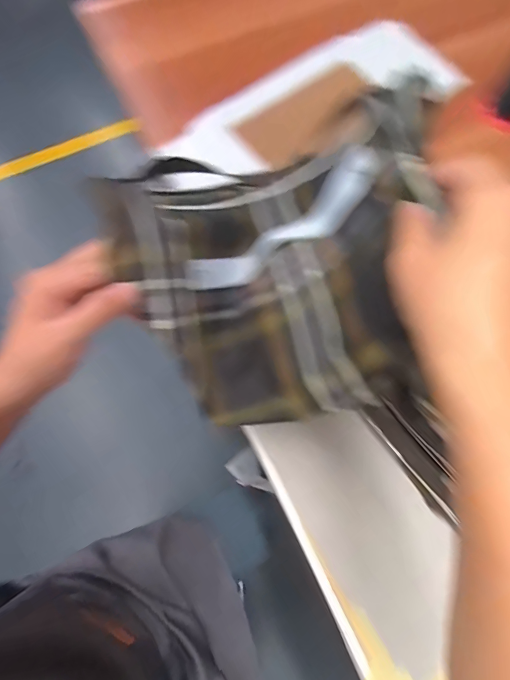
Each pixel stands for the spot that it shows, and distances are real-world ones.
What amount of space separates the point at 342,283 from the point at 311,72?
15.88 inches

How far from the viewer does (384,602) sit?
36.2cm

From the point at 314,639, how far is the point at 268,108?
38.69 inches

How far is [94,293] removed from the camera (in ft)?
0.85

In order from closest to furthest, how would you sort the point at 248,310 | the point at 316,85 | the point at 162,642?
the point at 248,310 → the point at 162,642 → the point at 316,85

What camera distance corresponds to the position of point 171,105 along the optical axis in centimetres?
60.0

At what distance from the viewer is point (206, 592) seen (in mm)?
516

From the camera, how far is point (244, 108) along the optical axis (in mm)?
514

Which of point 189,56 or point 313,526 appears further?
point 189,56

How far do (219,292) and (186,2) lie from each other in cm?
50.5

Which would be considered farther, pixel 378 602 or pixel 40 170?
pixel 40 170

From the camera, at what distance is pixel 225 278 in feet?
1.10

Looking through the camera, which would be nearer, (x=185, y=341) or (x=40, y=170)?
(x=185, y=341)

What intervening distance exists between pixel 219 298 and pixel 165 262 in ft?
0.23

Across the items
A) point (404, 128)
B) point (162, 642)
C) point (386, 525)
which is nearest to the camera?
point (404, 128)

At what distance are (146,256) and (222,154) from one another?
13.62 inches

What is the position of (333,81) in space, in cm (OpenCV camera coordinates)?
(10.8, -35.8, 53.3)

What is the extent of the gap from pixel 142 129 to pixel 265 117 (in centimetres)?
20.7

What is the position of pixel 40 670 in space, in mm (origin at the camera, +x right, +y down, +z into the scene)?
(-130, 200, 233)

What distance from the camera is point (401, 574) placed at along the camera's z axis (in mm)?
368

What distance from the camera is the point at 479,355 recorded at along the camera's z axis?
6.91 inches

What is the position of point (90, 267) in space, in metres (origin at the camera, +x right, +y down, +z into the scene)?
(-0.113, -0.049, 0.264)

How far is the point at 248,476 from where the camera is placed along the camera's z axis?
23.87 inches
